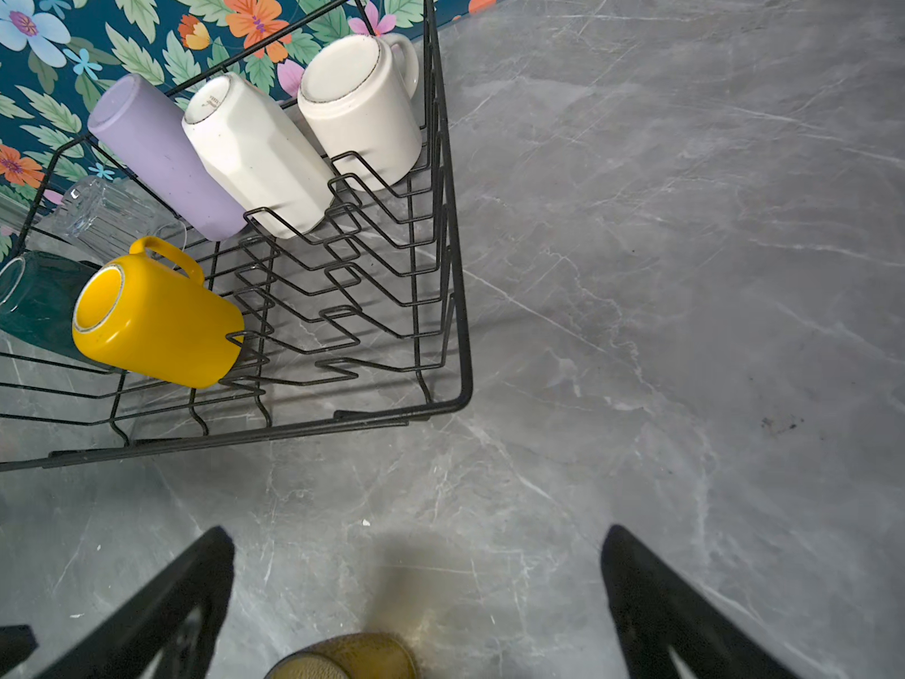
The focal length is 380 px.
- Suppose the dark green mug at (x=38, y=284) were carried across to the other side of the gripper. Would the gripper then be to the left of it, as the camera sees it?
[a] yes [b] no
- [a] yes
- Which way, left or right, should a helper shove the dark green mug at (x=38, y=284), as seen by the camera, so the gap between it and the gripper grows?
[a] left [b] right
- [a] left
